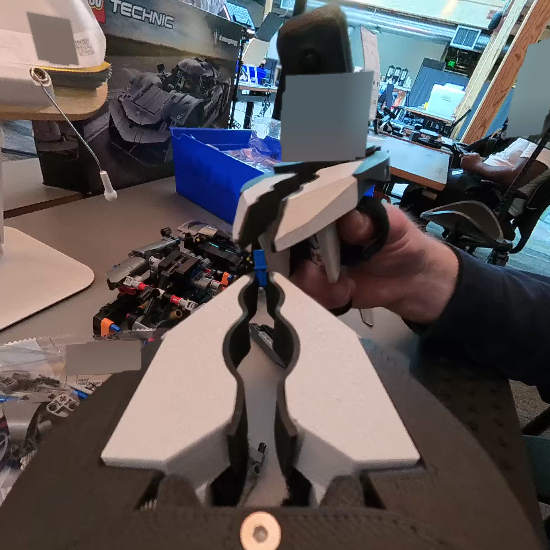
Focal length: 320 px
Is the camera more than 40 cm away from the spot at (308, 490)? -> No
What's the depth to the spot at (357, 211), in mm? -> Approximately 194 mm
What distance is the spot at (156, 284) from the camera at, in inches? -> Approximately 12.4 in
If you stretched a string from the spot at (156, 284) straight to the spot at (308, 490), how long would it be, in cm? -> Approximately 22.3 cm
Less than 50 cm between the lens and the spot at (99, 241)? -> Yes
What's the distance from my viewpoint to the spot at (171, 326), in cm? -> Approximately 27.6 cm
